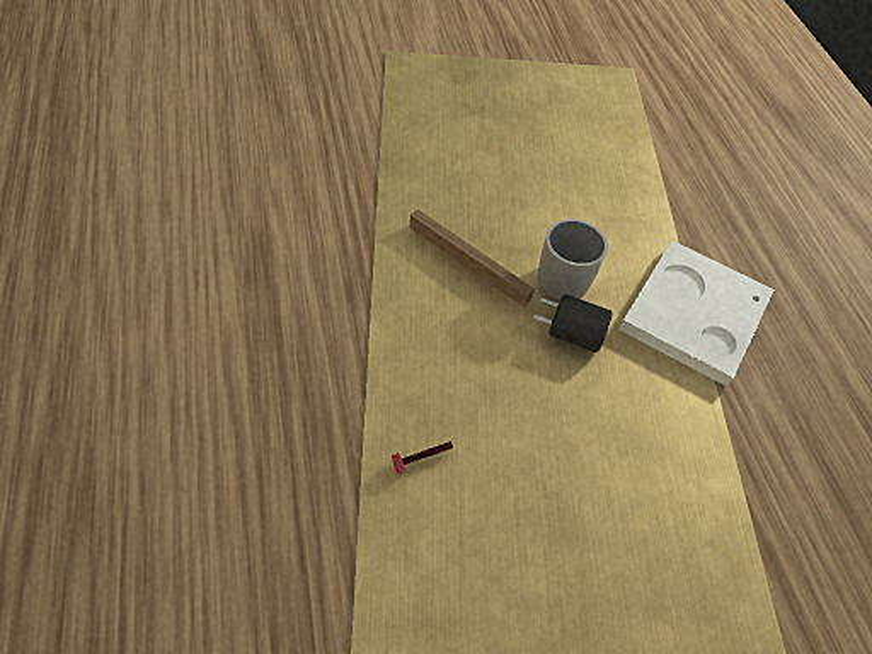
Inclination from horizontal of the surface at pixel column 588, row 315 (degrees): 1
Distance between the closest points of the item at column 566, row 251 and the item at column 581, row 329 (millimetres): 6
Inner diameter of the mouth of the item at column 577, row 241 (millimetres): 46
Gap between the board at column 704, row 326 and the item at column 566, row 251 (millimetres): 38
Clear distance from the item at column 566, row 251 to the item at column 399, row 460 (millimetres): 169
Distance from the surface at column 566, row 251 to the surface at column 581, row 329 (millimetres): 92
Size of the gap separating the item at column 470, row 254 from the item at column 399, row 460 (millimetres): 148
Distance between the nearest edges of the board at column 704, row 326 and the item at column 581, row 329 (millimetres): 10
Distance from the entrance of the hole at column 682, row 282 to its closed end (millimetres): 4
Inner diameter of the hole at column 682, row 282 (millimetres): 40
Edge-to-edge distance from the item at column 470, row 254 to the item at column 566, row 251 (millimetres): 14
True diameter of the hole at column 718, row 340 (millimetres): 30
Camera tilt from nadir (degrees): 36
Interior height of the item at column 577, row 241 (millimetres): 48
